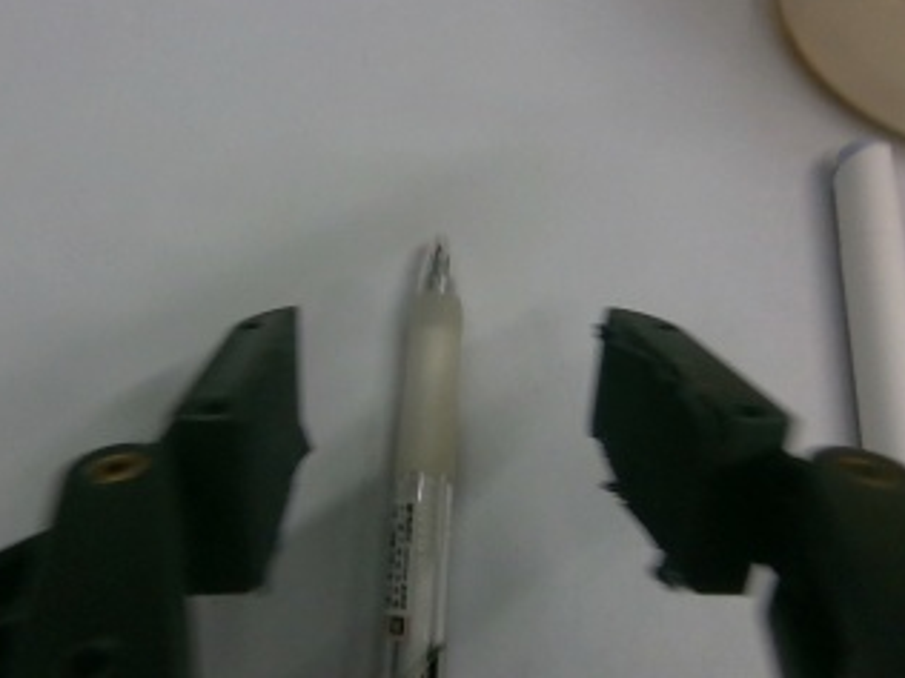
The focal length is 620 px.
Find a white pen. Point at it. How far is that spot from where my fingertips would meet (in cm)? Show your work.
Where the fingertips would meet: pixel (449, 371), depth ~ 11.2 cm
White pen: pixel (428, 421), depth ~ 12.6 cm
Forward = object depth - fingertip depth = 12.6 - 11.2 = 1.4 cm
Right of the fingertips ~ -0.3 cm
Down from the fingertips ~ 1.1 cm
Total distance = sqrt(forward**2 + right**2 + down**2) = sqrt(1.4**2 + (-0.3)**2 + 1.1**2) = 1.8 cm
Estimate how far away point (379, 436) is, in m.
0.130
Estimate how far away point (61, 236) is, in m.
0.140
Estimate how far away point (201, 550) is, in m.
0.075
